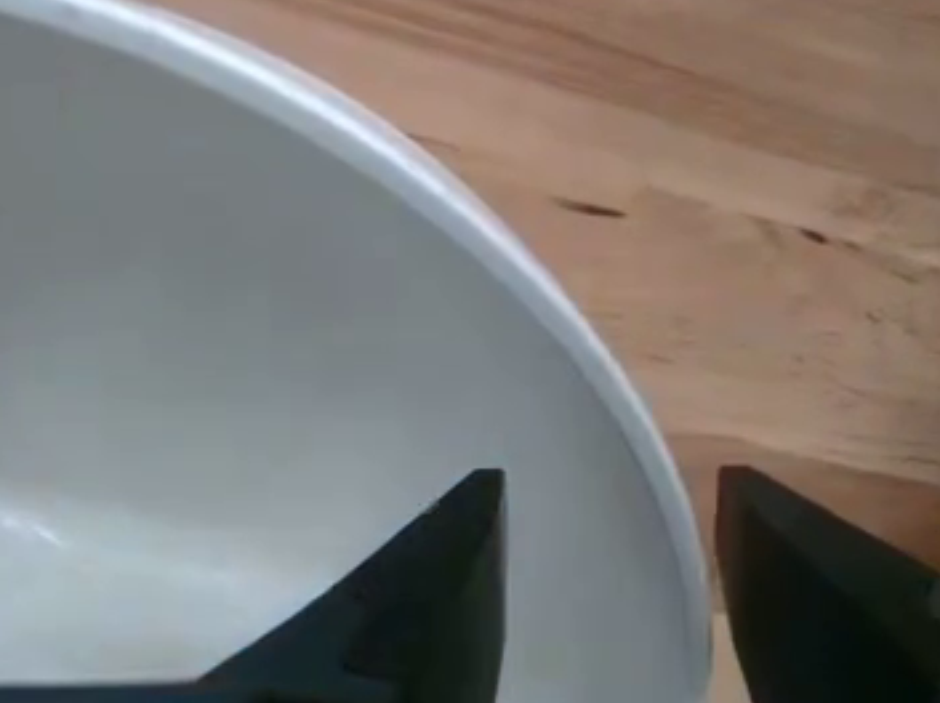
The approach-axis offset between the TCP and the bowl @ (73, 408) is 0.037 m.
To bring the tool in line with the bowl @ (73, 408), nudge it left.
